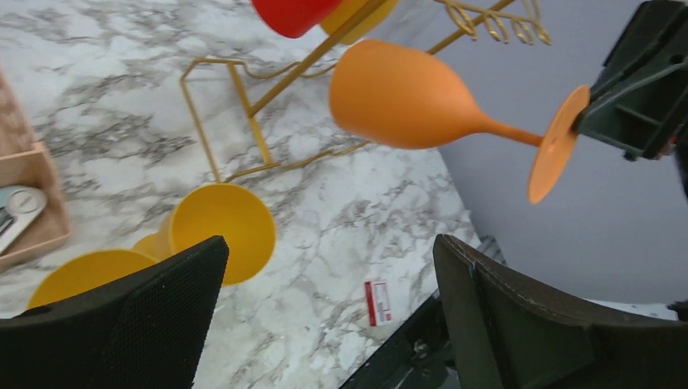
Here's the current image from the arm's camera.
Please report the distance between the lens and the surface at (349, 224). 59.9 centimetres
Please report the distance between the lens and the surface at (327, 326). 51.2 centimetres
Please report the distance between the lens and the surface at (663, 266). 68.5 centimetres
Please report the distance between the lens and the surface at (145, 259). 24.0 centimetres
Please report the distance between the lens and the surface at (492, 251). 87.2 centimetres
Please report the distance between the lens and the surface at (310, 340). 48.7 centimetres
